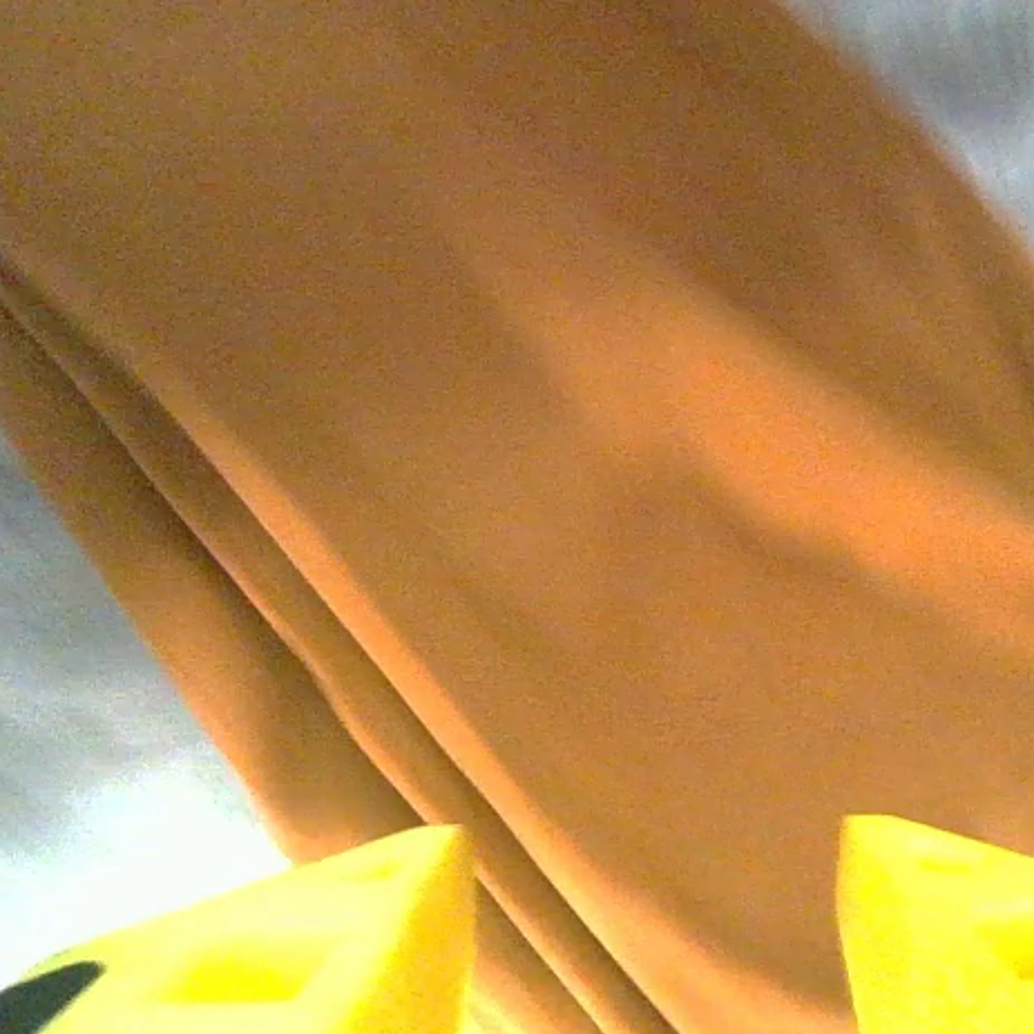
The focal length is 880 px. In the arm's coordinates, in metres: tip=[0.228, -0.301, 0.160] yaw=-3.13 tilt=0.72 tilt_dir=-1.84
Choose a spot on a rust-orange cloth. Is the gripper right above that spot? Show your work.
Rust-orange cloth: pixel (588, 458)
Spot straight below the gripper: (523, 803)
Offset right in the image ≈ 0.014 m
Offset up in the image ≈ 0.089 m
Image right, in the arm's axes = (cos(yaw), sin(yaw)) = (cos(-3.13), sin(-3.13)) = (-1.000, -0.012)
Image up, in the arm's axes = (-sin(yaw), cos(yaw)) = (0.012, -1.000)
Move = offset right × image right + offset up × image up = 0.014 × (-1.000, -0.012) + 0.089 × (0.012, -1.000) = (-0.013, -0.089) m
Target = tip + move = (0.228, -0.301) + (-0.013, -0.089) = (0.215, -0.390) m
Length of the move = √((-0.013)² + (-0.089)²) = 0.090 m
Lined up (within 0.02 m)? 0.090 ≥ 0.02, so no
